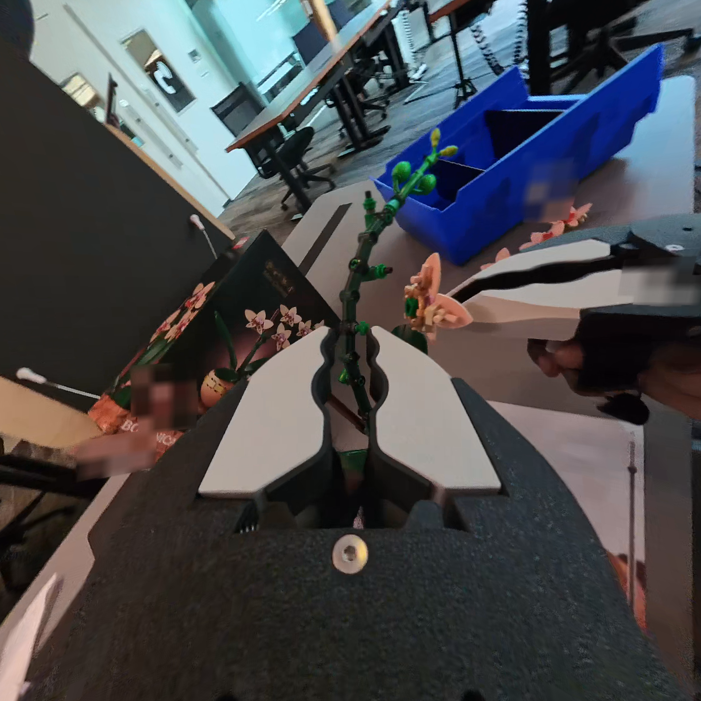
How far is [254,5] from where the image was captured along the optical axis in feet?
13.417

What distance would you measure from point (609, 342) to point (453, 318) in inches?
2.63

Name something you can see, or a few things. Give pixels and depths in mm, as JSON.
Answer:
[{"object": "small green pegs", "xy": [378, 271], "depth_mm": 153}, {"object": "green buds", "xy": [425, 184], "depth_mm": 180}, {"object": "stem", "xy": [354, 300], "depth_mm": 143}, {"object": "flower", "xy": [432, 303], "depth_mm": 138}, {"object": "table", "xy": [491, 365], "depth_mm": 314}]

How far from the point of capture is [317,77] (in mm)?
2132

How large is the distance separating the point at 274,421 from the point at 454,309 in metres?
0.095

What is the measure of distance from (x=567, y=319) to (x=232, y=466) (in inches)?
5.33

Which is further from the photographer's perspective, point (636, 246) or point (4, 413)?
point (4, 413)

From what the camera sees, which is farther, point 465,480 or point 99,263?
point 99,263

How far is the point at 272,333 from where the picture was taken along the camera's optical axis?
0.372 metres

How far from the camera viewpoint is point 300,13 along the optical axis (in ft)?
14.043

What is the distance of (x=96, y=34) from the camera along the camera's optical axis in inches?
133.08

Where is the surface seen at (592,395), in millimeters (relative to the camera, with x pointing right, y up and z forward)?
(111, -21, 135)

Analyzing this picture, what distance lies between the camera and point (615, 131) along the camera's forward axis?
1.166 feet

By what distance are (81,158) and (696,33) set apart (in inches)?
105.70

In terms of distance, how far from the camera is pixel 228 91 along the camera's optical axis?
14.775 ft

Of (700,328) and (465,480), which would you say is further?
(700,328)

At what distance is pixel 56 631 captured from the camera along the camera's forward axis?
0.413 meters

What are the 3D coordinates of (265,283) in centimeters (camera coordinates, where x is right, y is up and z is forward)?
(-10.2, 8.0, 35.5)
